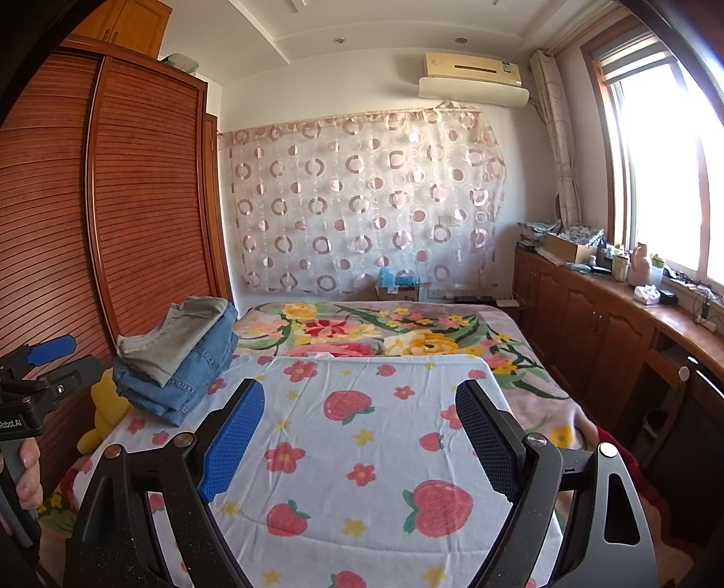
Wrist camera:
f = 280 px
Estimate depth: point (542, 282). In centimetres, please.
164.8
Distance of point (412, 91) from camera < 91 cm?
nope
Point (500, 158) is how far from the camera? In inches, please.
70.5
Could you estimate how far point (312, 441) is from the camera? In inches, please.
14.5
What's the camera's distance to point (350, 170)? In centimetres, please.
198.6
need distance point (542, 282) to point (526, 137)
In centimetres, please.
123.8
